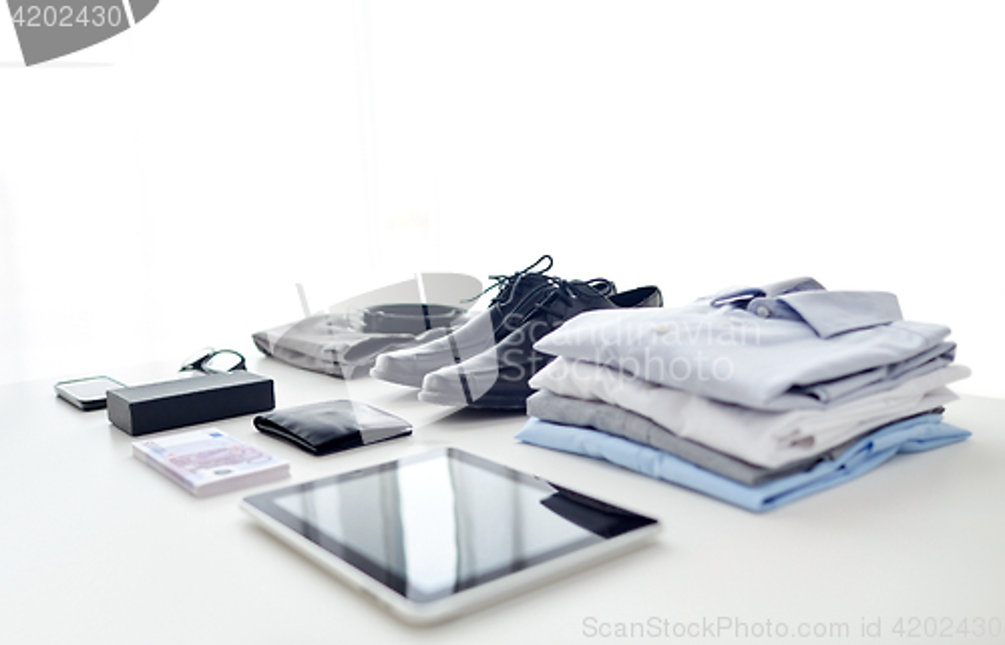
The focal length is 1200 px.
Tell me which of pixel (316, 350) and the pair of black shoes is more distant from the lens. pixel (316, 350)
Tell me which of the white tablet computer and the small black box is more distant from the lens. small black box
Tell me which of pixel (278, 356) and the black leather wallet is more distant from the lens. pixel (278, 356)
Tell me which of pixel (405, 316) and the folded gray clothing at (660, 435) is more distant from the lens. pixel (405, 316)
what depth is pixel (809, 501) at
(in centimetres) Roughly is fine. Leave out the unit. 83
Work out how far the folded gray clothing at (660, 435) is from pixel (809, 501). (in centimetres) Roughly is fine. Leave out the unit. 12
